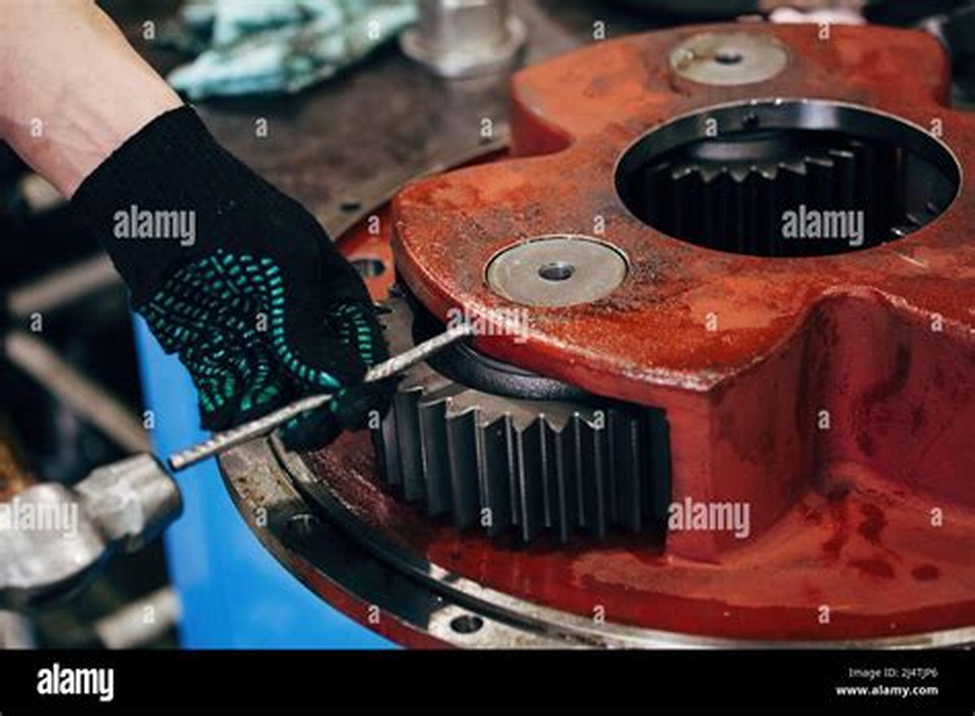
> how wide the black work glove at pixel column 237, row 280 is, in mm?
101
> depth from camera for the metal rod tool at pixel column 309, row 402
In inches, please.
46.5
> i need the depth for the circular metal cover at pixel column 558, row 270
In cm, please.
124.2
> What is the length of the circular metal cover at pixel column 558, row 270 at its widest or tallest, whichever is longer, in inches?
2.8
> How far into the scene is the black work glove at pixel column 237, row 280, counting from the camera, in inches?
49.4
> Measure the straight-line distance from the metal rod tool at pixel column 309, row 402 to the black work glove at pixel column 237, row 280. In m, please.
0.104
